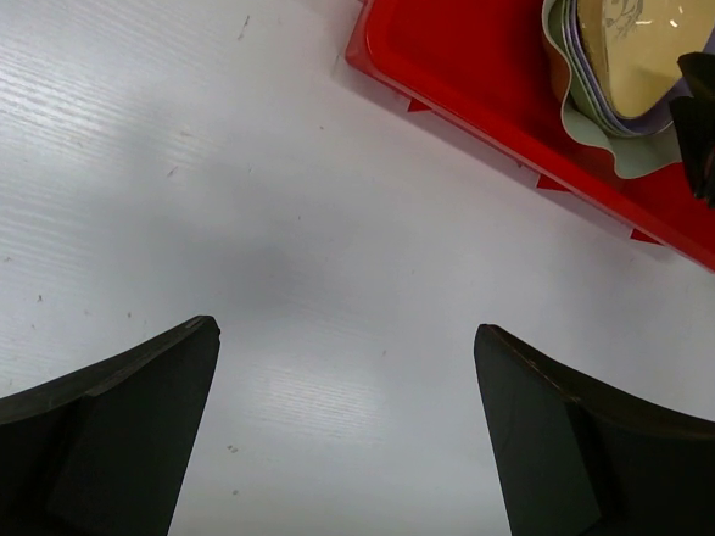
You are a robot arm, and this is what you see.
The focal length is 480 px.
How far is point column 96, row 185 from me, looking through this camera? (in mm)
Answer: Its depth is about 290 mm.
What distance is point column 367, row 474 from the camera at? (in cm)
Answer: 42.9 cm.
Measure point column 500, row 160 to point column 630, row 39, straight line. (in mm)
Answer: I'd say 137 mm.
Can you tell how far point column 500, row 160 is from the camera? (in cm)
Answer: 40.4 cm from the camera.
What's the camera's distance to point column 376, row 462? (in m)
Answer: Its depth is about 0.430 m.
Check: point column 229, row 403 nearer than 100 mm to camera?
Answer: No.
